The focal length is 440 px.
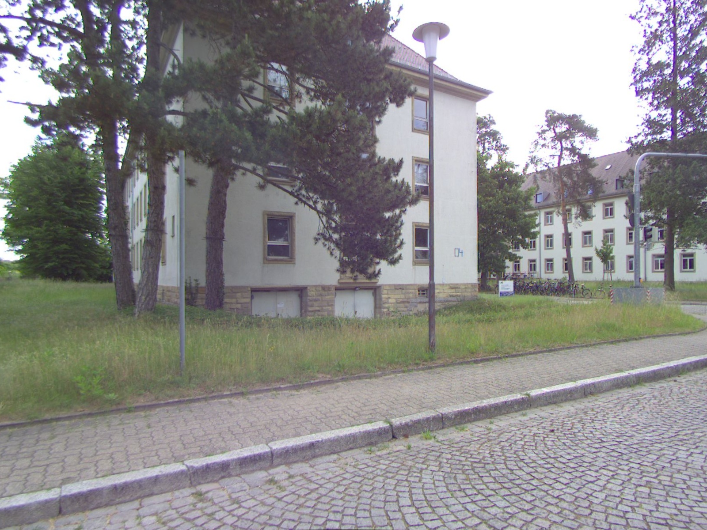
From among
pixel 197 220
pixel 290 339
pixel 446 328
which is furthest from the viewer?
pixel 197 220

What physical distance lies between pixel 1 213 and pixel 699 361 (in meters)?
56.5

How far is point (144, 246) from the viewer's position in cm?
1219

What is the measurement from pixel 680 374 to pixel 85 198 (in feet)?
169

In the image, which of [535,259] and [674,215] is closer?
[674,215]

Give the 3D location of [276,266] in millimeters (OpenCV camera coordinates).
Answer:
(-3485, 81, 19577)

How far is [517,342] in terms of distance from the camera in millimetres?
8379

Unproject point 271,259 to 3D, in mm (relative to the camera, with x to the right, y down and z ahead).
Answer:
(-3704, -230, 19438)

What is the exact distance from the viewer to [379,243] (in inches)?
524

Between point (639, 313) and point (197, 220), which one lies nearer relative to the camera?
point (639, 313)

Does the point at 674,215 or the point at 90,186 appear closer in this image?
the point at 674,215

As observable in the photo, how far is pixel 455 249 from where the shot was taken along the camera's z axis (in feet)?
83.2

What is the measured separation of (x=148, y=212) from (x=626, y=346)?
39.8 ft

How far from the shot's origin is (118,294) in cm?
1370

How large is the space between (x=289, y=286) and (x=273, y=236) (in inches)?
158

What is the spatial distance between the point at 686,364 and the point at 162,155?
10.5m

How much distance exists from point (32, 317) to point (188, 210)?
706cm

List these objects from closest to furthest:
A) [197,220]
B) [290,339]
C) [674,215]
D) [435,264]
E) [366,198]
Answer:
[290,339]
[366,198]
[197,220]
[435,264]
[674,215]

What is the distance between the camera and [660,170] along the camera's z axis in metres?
29.6

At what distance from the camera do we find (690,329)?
38.0 ft

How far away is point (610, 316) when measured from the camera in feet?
35.6

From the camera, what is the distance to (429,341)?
24.2ft

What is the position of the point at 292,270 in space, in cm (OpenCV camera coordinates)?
(-282, 23, 1997)
